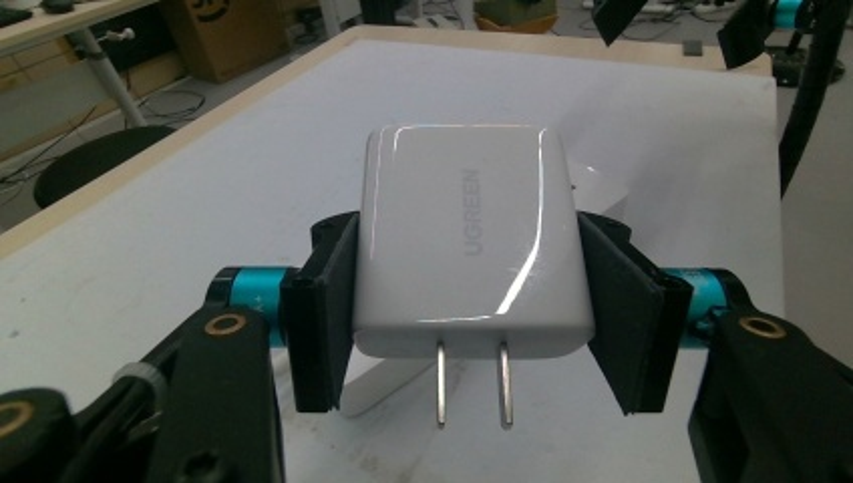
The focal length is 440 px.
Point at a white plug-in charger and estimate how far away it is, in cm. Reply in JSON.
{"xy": [471, 292], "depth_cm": 8.6}
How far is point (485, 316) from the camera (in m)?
0.084
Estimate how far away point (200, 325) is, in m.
0.070
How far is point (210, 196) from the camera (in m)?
0.371
